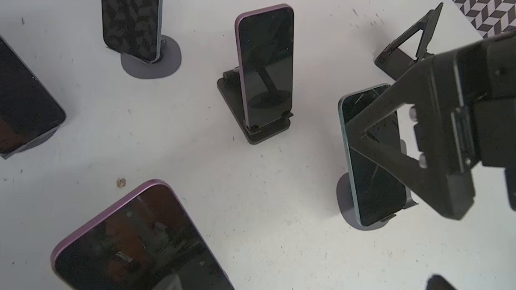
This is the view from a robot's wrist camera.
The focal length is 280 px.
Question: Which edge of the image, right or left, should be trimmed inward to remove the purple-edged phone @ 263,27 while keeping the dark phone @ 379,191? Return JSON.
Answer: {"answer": "left"}

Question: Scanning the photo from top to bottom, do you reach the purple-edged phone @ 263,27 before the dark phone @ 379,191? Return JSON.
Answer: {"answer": "yes"}

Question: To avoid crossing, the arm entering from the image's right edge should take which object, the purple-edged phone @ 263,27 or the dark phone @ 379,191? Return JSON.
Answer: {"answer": "the dark phone"}

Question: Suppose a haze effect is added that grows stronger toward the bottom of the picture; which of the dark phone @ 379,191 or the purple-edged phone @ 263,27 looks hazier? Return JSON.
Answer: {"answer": "the dark phone"}

